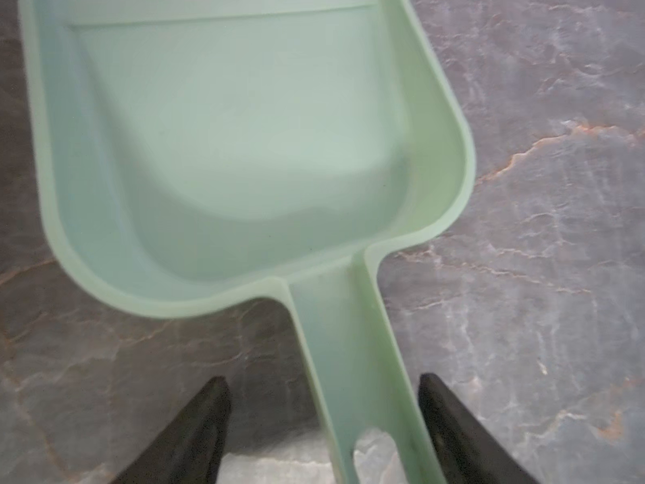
> If I'm looking through this camera, how far away is the mint-green dustpan at (240,146)?
About 11.3 cm
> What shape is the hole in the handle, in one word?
Oval
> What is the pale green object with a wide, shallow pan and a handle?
It is a dustpan.
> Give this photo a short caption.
Green dustpan on a marbled surface
